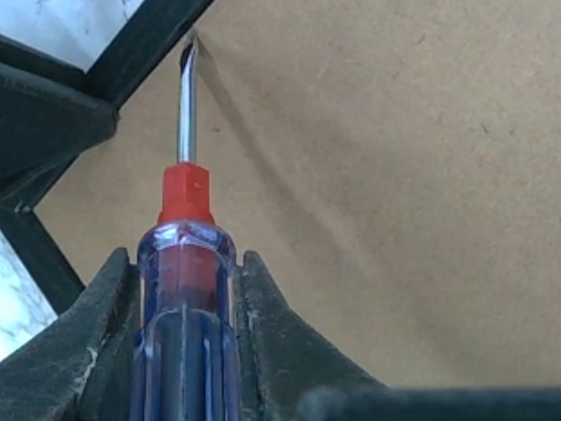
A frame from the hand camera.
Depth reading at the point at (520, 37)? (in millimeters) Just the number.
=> 171
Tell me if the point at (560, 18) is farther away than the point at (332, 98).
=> No.
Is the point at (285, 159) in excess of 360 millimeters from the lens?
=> No.
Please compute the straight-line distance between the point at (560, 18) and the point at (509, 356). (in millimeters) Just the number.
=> 85
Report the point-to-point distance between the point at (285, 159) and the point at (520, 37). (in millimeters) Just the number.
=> 70
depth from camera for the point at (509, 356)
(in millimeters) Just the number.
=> 188
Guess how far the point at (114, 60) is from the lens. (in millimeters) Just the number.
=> 223
